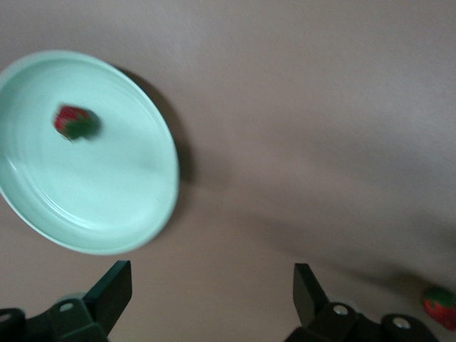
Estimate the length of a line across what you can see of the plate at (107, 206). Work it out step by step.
Physical span ~ 19.8 cm
Edge pixels: (89, 56), (89, 254)
Apparent span = 254 - 56 = 198 px
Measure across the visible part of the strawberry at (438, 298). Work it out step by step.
Physical span ~ 3.5 cm
Edge pixels: (438, 286), (438, 322)
Apparent span = 322 - 286 = 36 px
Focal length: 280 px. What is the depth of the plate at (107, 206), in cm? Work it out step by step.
Distance = focal length * physical span / apparent span = 280 * 19.8 / 198 = 28.0 cm
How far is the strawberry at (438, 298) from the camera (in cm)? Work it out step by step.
Distance = focal length * physical span / apparent span = 280 * 3.5 / 36 = 27.2 cm
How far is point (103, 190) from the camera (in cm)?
29.3
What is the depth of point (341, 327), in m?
0.10
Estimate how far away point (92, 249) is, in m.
0.30
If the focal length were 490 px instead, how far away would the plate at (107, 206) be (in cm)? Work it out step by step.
Distance = focal length * physical span / apparent span = 490 * 19.8 / 198 = 49.0 cm
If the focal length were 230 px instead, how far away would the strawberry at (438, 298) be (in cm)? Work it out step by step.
Distance = focal length * physical span / apparent span = 230 * 3.5 / 36 = 22.4 cm
